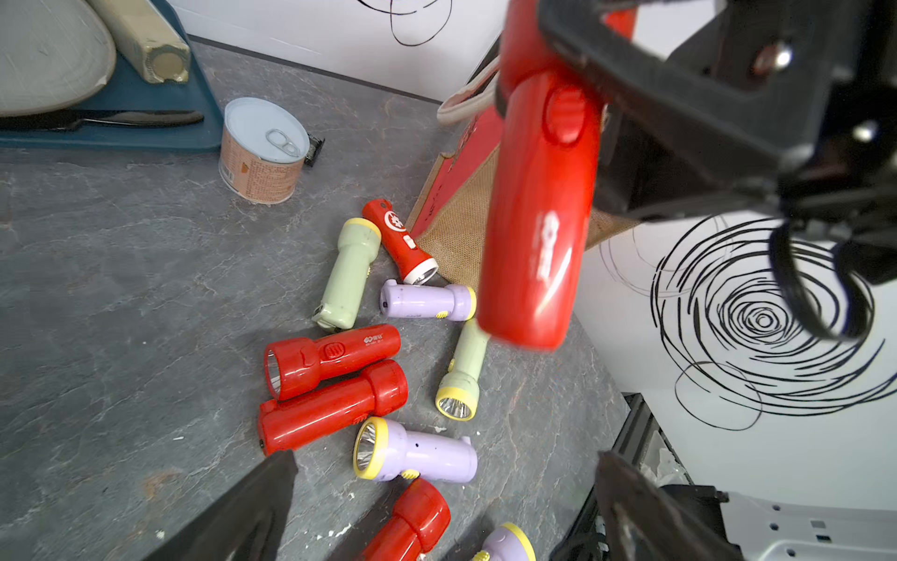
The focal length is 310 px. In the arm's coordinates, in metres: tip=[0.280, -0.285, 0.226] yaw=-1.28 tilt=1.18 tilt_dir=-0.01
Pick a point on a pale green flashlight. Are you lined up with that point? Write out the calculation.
Pale green flashlight: pixel (334, 316)
Where the gripper would land, going straight down: (280, 499)
Gap right in the picture: about 0.004 m
Gap up in the picture: about 0.136 m
Picture right, in the arm's axes = (cos(yaw), sin(yaw)) = (cos(-1.28), sin(-1.28)) = (0.287, -0.958)
Picture up, in the arm's axes = (-sin(yaw), cos(yaw)) = (0.958, 0.287)
Move = gap right * picture right + gap up * picture up = 0.004 * (0.287, -0.958) + 0.136 * (0.958, 0.287) = (0.131, 0.035) m
Target = tip + move = (0.280, -0.285) + (0.131, 0.035) = (0.411, -0.250) m
Length of the move = sqrt(0.131^2 + 0.035^2) = 0.136 m
Lined up (within 0.02 m)? 0.136 >= 0.02, so no
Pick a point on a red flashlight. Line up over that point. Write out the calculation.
Red flashlight: pixel (303, 361)
Where the gripper would land, going straight down: (280, 499)
Gap right in the picture: about -0.016 m (measured parallel to the ground, though from here the point appears right of the landing spot)
Gap up in the picture: about 0.086 m
Picture right, in the arm's axes = (cos(yaw), sin(yaw)) = (cos(-1.28), sin(-1.28)) = (0.287, -0.958)
Picture up, in the arm's axes = (-sin(yaw), cos(yaw)) = (0.958, 0.287)
Move = gap right * picture right + gap up * picture up = -0.016 * (0.287, -0.958) + 0.086 * (0.958, 0.287) = (0.078, 0.040) m
Target = tip + move = (0.280, -0.285) + (0.078, 0.040) = (0.358, -0.245) m
Length of the move = sqrt(0.078^2 + 0.040^2) = 0.088 m
Lined up to begin with (within 0.02 m)? 0.088 >= 0.02, so no
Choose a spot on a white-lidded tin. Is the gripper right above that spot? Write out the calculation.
White-lidded tin: pixel (266, 139)
Where the gripper would land, going straight down: (280, 499)
Gap right in the picture: about -0.103 m
Gap up in the picture: about 0.273 m
Picture right, in the arm's axes = (cos(yaw), sin(yaw)) = (cos(-1.28), sin(-1.28)) = (0.287, -0.958)
Picture up, in the arm's axes = (-sin(yaw), cos(yaw)) = (0.958, 0.287)
Move = gap right * picture right + gap up * picture up = -0.103 * (0.287, -0.958) + 0.273 * (0.958, 0.287) = (0.232, 0.177) m
Target = tip + move = (0.280, -0.285) + (0.232, 0.177) = (0.512, -0.108) m
Length of the move = sqrt(0.232^2 + 0.177^2) = 0.292 m
Lined up (within 0.02 m)? 0.292 >= 0.02, so no
